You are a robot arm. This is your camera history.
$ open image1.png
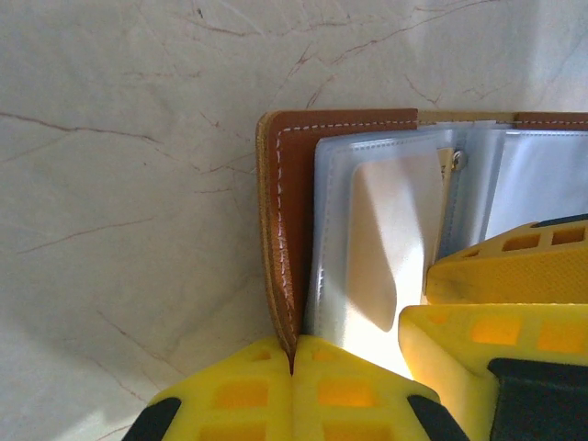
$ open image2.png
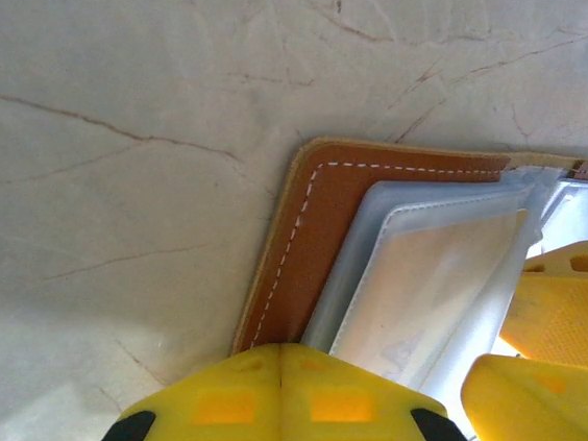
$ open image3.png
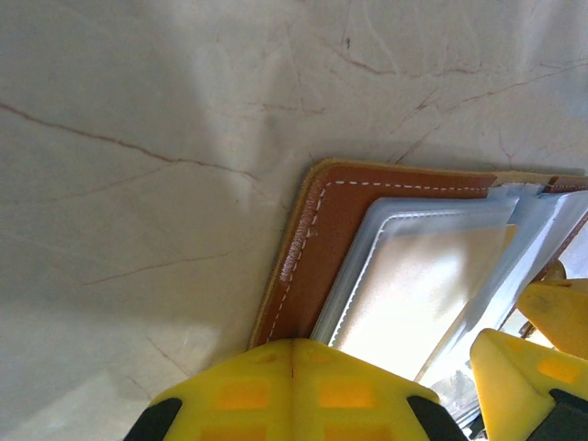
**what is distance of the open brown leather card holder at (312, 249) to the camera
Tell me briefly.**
Its depth is about 73 millimeters.

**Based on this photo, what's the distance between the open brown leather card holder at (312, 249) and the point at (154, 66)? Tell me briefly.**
About 44 millimeters apart.

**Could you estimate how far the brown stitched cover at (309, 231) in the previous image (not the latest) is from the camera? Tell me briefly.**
74 millimeters or so.

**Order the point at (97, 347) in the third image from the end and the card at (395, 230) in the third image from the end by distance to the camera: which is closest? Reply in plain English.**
Closer: the point at (97, 347) in the third image from the end

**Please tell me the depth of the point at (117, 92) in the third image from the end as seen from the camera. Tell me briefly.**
Close to 66 millimeters.

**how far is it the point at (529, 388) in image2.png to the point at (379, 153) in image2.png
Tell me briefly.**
Somewhere around 52 millimeters.

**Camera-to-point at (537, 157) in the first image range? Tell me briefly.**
The depth is 133 millimeters.

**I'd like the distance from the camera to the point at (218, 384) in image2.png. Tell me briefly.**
That's 71 millimeters.

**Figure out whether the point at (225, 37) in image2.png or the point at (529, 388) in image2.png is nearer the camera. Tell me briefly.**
Looks like the point at (225, 37) in image2.png.

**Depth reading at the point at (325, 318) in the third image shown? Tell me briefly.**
About 87 millimeters.

